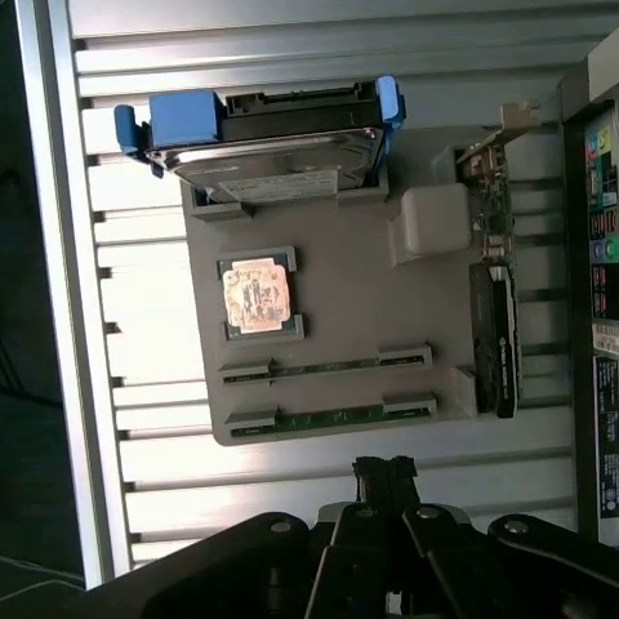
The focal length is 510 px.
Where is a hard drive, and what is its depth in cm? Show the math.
Pixel: (253, 148)
Edges: (128, 155), (394, 134)
Span in pixels = √((394 - 128)² + (155 - 134)²) = 267 px
True span ≈ 11.3 cm
Depth = focal length × true span / span in pixels = 510 × 11.3 / 267 = 21.6 cm
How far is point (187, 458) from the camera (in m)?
0.376
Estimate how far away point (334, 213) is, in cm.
35.2
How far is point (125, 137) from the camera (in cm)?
19.7
